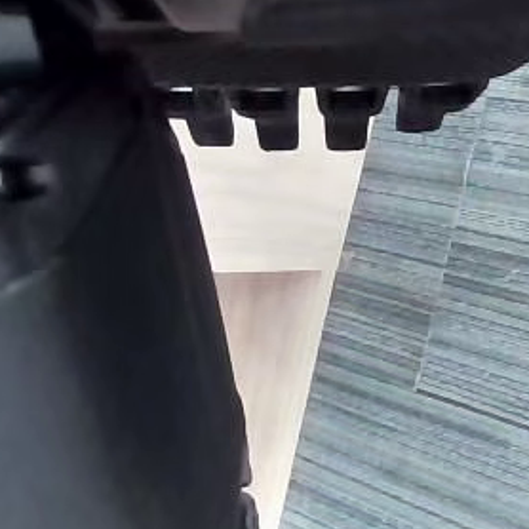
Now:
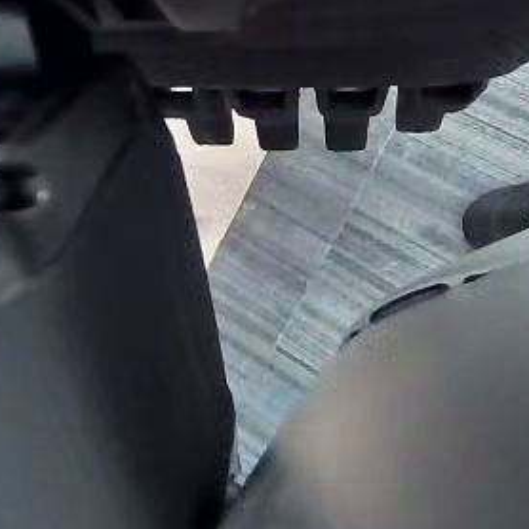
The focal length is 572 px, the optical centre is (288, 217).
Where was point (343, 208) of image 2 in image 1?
[446, 229]
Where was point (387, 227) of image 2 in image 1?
[498, 236]
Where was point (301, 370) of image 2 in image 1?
[449, 408]
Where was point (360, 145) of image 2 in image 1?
on the gripper
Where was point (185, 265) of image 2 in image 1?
on the gripper
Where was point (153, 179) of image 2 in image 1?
on the gripper
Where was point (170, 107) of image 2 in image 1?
on the gripper
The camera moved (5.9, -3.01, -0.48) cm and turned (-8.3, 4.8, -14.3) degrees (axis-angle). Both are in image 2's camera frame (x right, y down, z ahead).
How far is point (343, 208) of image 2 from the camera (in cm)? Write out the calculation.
Match in image 1: (446, 229)
Lens distortion: small
With the camera's turn undone = (446, 229) rotated by (8.3, -4.8, 14.3) degrees = (399, 179)
Parallax in x = 399 − 343 = 56 px
Pixels from centre = 399 − 288 = 111 px
Depth = (focal length × move right − pixels from centre × move ahead) ÷ parallax = (572 × 5.9 − 111 × (-0.48)) ÷ 56 = (3374.8 − (-53.28)) ÷ 56 = 3428.08 ÷ 56 = 61.2 cm
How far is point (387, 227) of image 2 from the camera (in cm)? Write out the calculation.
Match in image 1: (498, 236)
Lens distortion: small
With the camera's turn undone = (498, 236) rotated by (8.3, -4.8, 14.3) degrees = (445, 199)
Parallax in x = 445 − 387 = 58 px
Pixels from centre = 445 − 288 = 157 px
Depth = (focal length × move right − pixels from centre × move ahead) ÷ parallax = (572 × 5.9 − 157 × (-0.48)) ÷ 58 = (3374.8 − (-75.36)) ÷ 58 = 3450.16 ÷ 58 = 59.5 cm
